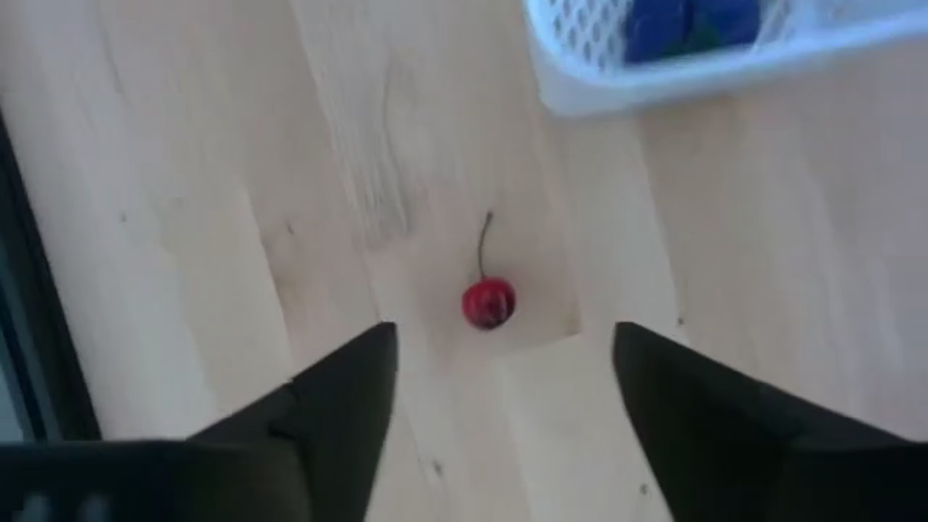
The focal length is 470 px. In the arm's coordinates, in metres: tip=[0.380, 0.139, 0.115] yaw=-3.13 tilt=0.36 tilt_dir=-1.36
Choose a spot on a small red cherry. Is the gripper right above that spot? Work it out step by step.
Small red cherry: pixel (487, 303)
Where the gripper would land: (508, 309)
Gap right in the image ≈ -0.009 m
Gap up in the image ≈ 0.003 m
Image right, in the arm's axes = (cos(yaw), sin(yaw)) = (cos(-3.13), sin(-3.13)) = (-1.000, -0.012)
Image up, in the arm's axes = (-sin(yaw), cos(yaw)) = (0.012, -1.000)
Move = gap right × image right + gap up × image up = -0.009 × (-1.000, -0.012) + 0.003 × (0.012, -1.000) = (0.009, -0.003) m
Target = tip + move = (0.380, 0.139) + (0.009, -0.003) = (0.389, 0.136) m
Distance to move = √(0.009² + (-0.003)²) = 0.009 m
Lined up (within 0.02 m)? 0.009 < 0.02, so yes
